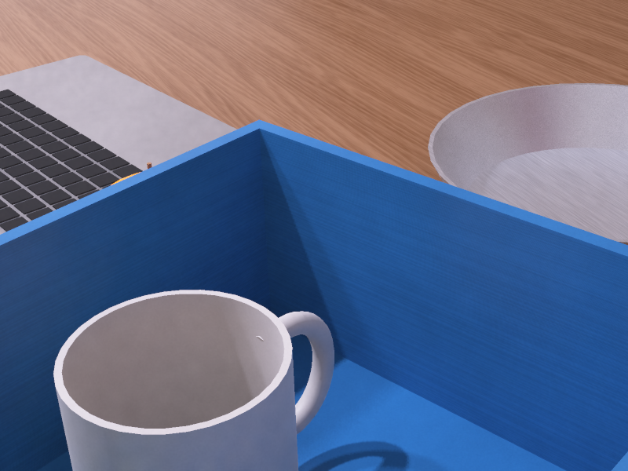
the mug seen at column 188, row 384 depth (from camera): 42.1 centimeters
camera depth of pixel column 378, row 366: 48.9 centimeters
range pixel column 427, row 432 to the mug seen at column 188, row 384: 11.7 centimeters
additional distance pixel column 624, row 209 beyond pixel column 517, row 352: 21.4 centimeters
pixel column 40, row 262 or pixel column 216, row 128 farther away: pixel column 216, row 128
sensor-to-pixel column 427, row 432 distance: 45.3 centimeters
pixel column 407, row 461 range from camera: 43.6 centimeters
